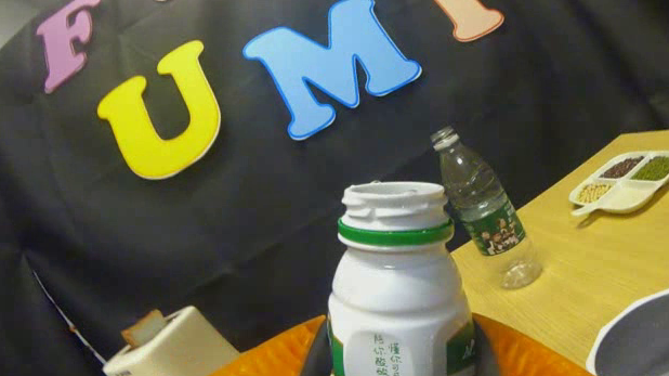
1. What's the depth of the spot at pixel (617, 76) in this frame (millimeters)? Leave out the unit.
614
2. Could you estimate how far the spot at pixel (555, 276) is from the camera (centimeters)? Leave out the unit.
34.9
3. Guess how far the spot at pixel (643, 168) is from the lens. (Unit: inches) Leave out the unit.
16.0
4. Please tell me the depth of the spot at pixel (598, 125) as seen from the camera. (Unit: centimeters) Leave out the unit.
68.3
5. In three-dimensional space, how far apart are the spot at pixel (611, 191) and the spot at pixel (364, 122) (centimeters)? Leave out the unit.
50.5
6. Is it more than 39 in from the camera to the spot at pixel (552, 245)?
No.
